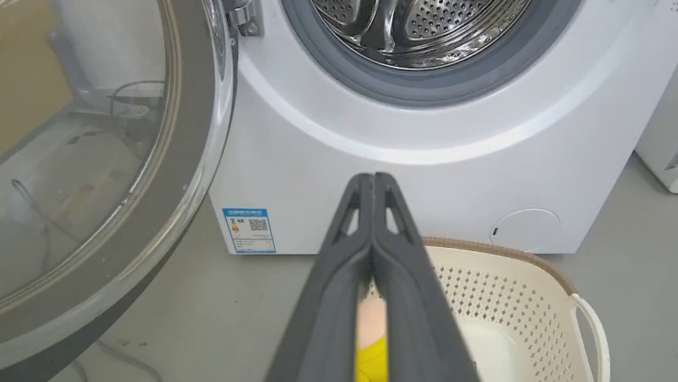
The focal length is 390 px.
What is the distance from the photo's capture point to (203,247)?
746mm

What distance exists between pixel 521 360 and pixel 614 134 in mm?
337

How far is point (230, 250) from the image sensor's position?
0.680 meters

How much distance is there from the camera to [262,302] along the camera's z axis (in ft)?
2.129

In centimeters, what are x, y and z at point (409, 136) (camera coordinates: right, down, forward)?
(9.5, -7.4, 51.2)

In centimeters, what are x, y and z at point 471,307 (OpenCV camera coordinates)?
(19.8, 17.5, 56.9)

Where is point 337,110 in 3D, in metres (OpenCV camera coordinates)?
(-0.004, -0.104, 0.494)

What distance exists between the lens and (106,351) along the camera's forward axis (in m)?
0.607

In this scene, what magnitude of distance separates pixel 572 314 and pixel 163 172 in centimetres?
46.7

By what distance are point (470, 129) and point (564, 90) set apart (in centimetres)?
12.7

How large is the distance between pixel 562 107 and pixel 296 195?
0.387 meters

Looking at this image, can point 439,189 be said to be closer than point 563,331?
No

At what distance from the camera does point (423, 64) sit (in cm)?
47.9

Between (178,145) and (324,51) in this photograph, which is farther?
(324,51)

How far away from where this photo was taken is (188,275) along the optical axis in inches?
27.55

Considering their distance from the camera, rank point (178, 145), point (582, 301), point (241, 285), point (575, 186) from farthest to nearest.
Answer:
point (241, 285), point (575, 186), point (582, 301), point (178, 145)

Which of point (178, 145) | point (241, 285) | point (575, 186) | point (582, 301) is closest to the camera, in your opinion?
point (178, 145)

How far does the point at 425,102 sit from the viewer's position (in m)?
0.478

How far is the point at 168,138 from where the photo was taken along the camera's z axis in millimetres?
339

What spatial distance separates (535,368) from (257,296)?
43.0cm

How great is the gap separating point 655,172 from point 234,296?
932 millimetres

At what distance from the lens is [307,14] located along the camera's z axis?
1.366ft
